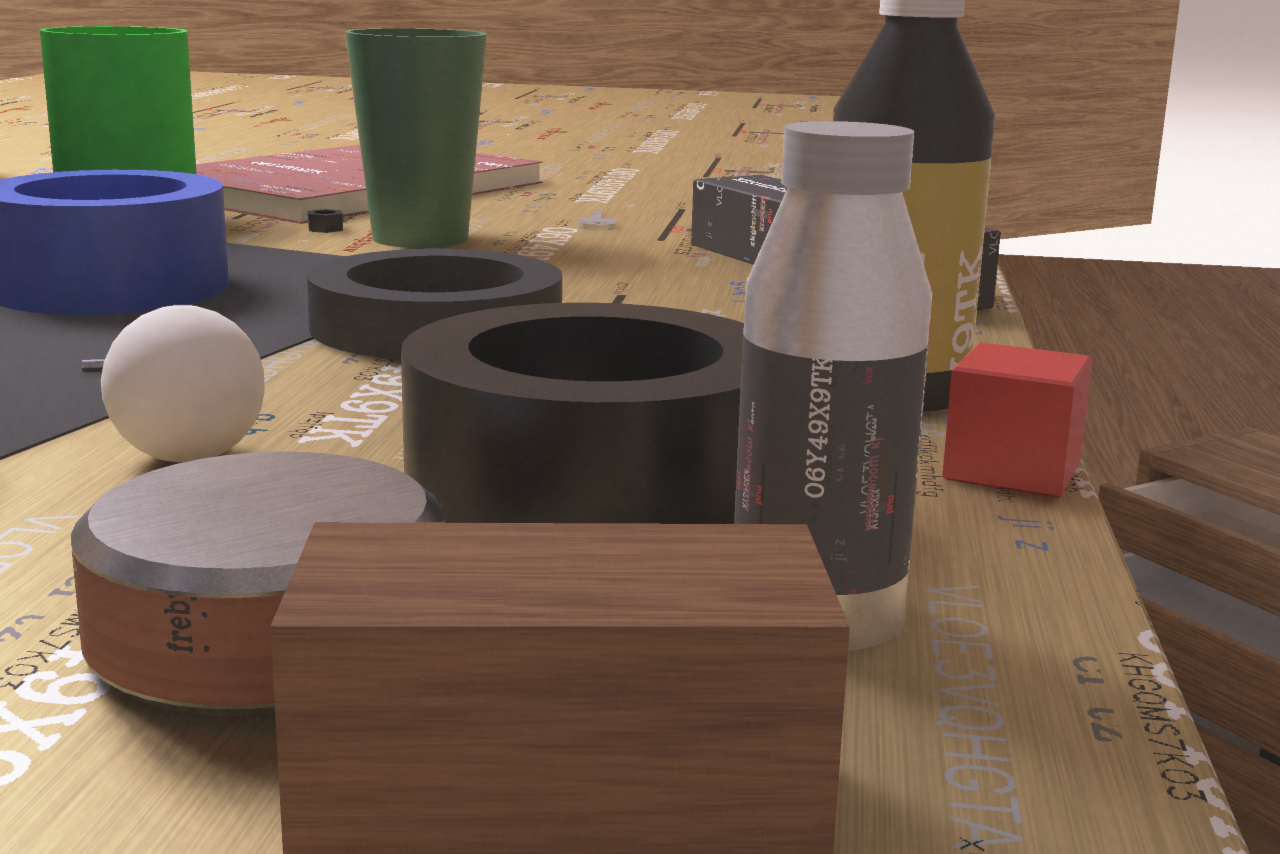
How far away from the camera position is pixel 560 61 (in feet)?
13.636

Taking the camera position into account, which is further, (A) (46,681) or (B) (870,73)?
(B) (870,73)

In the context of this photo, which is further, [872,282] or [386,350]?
[386,350]

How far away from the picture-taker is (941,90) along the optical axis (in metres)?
0.529

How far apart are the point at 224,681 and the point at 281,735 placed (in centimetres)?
6.4

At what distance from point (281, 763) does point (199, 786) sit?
0.047 metres

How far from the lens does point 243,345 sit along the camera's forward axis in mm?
475

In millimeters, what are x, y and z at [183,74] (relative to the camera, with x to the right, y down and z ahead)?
(-262, -202, 867)

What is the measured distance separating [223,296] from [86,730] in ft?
1.347

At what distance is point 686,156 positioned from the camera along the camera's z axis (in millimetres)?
1221

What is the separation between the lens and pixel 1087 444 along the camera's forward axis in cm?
305.8

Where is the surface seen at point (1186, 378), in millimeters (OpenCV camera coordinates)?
(1287, -114, 3557)

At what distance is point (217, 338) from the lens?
468 mm

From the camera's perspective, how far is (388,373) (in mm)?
592

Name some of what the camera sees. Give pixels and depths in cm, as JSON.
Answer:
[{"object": "nut", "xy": [325, 220], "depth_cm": 86.6}]

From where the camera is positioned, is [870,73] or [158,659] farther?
[870,73]

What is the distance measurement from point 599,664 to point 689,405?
0.150 m

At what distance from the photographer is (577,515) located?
40.6cm
